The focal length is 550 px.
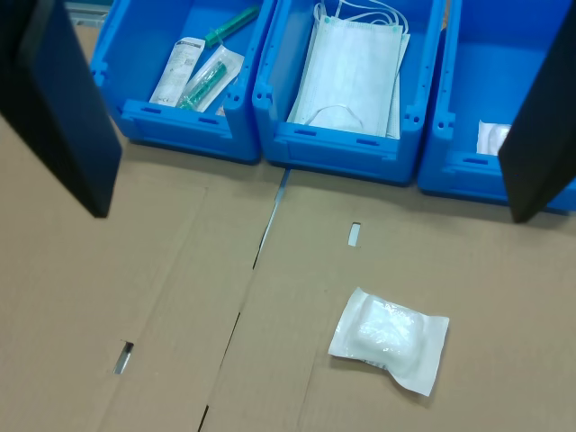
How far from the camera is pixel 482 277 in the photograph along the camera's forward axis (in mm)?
496

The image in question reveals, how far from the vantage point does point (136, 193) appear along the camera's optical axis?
569mm

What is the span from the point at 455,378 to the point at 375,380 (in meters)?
0.06

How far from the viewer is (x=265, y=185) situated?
567 mm

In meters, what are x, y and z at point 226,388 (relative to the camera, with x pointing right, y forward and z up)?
(-0.051, 0.447, -0.139)

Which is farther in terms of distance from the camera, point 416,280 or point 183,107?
point 183,107

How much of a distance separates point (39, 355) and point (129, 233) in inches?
5.25

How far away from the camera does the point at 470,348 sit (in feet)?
1.50

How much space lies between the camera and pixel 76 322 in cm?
48.7

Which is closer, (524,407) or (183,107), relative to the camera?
(524,407)

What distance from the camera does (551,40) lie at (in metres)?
0.63

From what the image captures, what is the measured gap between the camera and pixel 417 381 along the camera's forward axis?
436mm

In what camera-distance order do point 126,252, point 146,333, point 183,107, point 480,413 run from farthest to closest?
point 183,107, point 126,252, point 146,333, point 480,413

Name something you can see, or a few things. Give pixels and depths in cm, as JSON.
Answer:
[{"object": "cotton packet", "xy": [389, 342], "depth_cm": 43.2}]

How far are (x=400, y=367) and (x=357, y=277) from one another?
9.4 centimetres

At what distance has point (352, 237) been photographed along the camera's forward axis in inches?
20.74

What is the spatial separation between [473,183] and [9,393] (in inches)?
17.13

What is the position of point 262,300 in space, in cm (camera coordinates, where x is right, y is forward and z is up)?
(-2.5, 49.1, -7.6)
